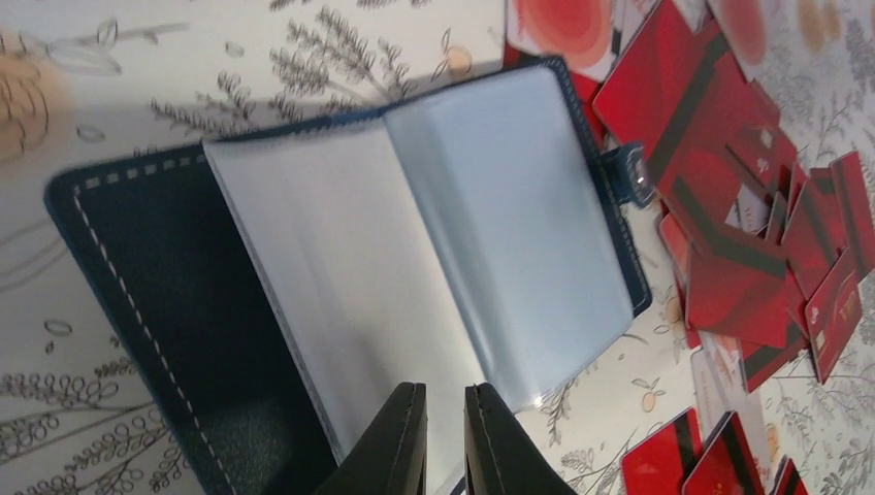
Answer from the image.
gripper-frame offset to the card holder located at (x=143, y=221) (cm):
6.8 to the left / 3.5 up / 1.9 forward
